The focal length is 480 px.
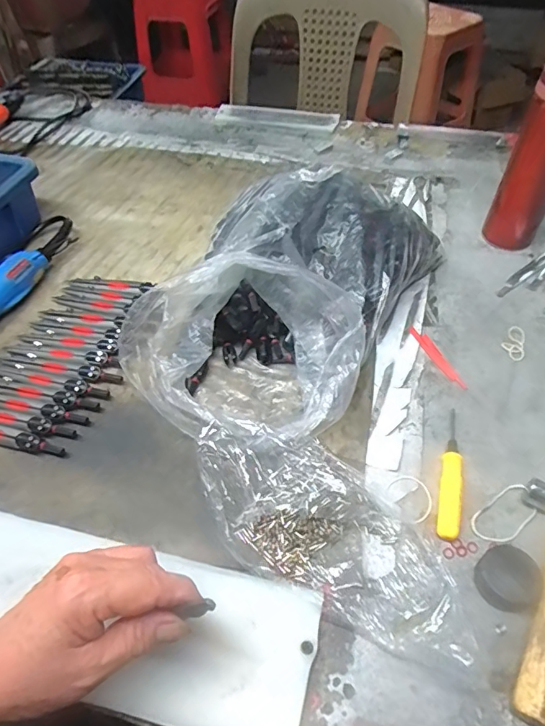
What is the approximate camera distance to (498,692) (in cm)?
29.7

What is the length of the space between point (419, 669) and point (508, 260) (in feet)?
1.452

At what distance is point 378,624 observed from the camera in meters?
0.322

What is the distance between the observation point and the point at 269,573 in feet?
1.115

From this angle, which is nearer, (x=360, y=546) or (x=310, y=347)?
(x=360, y=546)

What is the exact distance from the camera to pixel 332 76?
100.7cm

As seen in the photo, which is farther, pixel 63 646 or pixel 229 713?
pixel 229 713

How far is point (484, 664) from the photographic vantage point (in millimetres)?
306

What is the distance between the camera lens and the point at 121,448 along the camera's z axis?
1.364 ft

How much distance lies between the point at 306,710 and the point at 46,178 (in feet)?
2.292

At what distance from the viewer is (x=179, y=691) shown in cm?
29.3

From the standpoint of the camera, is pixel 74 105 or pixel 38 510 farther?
pixel 74 105

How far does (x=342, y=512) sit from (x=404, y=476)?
66mm

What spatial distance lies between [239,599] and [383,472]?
0.491 feet

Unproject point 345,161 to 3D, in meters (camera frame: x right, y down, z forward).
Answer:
(0.106, -0.294, 0.701)

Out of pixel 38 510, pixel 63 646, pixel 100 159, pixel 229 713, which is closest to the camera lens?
pixel 63 646

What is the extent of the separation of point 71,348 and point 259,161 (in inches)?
15.92

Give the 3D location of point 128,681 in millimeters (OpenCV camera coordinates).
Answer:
(-88, 195, 295)

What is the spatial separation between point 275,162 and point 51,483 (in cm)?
53.8

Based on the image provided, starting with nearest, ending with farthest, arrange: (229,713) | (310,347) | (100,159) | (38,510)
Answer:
(229,713) → (38,510) → (310,347) → (100,159)

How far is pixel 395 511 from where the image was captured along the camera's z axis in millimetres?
371

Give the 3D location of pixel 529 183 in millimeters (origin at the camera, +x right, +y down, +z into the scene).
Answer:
(275, -192, 515)

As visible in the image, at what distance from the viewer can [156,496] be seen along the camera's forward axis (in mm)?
385
